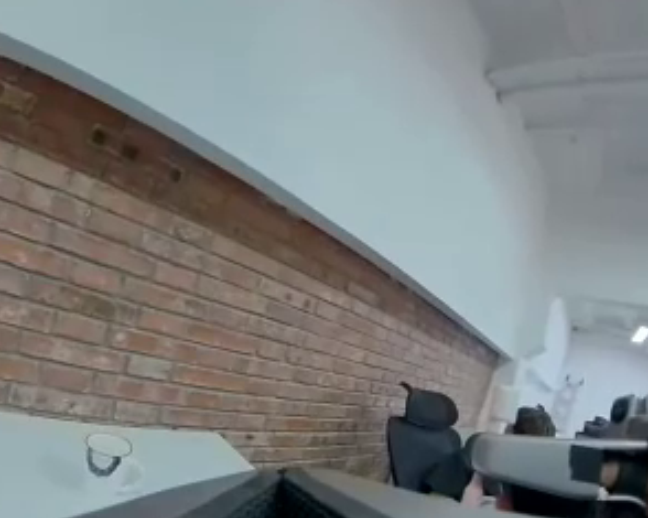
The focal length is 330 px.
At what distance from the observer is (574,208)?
2884 millimetres

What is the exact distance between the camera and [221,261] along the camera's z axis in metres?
0.836

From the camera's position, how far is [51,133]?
1.765ft

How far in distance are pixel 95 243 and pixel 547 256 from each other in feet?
11.560

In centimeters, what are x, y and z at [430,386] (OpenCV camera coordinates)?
(64.1, 72.8, 182.5)

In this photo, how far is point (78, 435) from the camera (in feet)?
1.693

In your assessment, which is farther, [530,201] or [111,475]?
[530,201]

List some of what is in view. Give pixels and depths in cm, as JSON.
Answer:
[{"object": "cup", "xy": [102, 457], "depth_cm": 36.8}]

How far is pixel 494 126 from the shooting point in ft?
6.193

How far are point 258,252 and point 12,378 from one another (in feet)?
2.225

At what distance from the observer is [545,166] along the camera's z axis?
277.4 centimetres

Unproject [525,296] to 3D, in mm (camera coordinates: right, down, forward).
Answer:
(1776, 278, 2737)

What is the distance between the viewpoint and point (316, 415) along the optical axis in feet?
3.702

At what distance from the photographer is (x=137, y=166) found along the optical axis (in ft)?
2.210

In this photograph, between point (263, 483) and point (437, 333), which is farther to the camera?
point (437, 333)

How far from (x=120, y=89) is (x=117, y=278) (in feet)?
1.275

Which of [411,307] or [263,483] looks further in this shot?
[411,307]

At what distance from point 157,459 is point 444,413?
3.749 feet
